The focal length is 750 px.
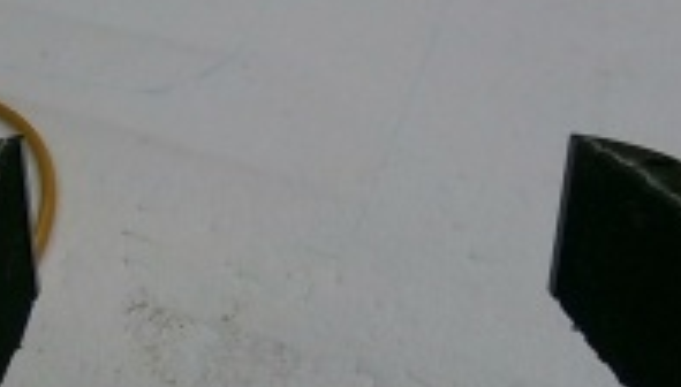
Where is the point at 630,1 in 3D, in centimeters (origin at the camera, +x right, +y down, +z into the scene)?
(11.3, -7.7, 31.6)

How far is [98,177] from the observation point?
0.240 m

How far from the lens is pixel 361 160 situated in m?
0.249

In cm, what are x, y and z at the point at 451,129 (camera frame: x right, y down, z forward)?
(3.6, -2.2, 26.0)

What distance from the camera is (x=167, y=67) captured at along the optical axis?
0.930 feet

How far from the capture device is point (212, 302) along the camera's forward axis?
0.679ft

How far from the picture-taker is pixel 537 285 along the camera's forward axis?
0.707 ft

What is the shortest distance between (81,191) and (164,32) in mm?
94

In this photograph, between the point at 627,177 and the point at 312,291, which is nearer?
the point at 627,177

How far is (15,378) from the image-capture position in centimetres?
18.6

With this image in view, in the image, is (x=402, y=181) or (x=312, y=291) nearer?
(x=312, y=291)

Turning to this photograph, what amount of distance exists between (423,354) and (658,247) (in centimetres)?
11.5

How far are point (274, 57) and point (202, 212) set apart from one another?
0.085 metres

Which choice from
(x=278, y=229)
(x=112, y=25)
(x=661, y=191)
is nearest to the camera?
(x=661, y=191)

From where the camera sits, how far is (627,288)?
0.313 feet

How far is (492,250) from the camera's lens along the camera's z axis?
0.223 m

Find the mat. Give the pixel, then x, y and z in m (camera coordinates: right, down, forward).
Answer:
(316, 81), at (-0.010, -0.042, 0.279)

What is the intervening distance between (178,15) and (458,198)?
0.148 m
